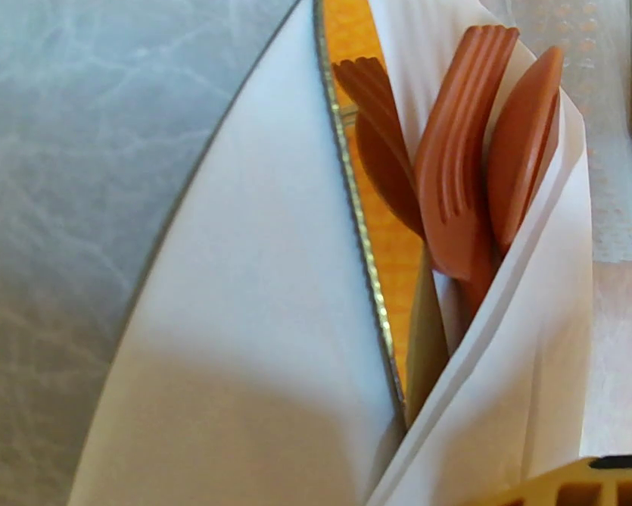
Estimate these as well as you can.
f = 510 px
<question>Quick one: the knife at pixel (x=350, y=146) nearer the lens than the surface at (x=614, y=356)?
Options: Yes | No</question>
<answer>Yes</answer>
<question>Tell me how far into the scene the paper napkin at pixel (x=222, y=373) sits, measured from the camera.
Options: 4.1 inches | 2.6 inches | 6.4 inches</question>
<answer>2.6 inches</answer>
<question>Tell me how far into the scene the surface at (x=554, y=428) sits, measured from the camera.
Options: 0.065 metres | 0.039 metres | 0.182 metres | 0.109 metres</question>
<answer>0.109 metres</answer>
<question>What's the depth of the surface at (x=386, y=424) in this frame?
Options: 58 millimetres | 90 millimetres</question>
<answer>90 millimetres</answer>
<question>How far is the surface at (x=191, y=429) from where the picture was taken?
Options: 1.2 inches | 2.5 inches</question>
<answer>2.5 inches</answer>
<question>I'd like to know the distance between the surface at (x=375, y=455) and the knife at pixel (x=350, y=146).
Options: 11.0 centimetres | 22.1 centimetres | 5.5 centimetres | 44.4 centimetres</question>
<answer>5.5 centimetres</answer>
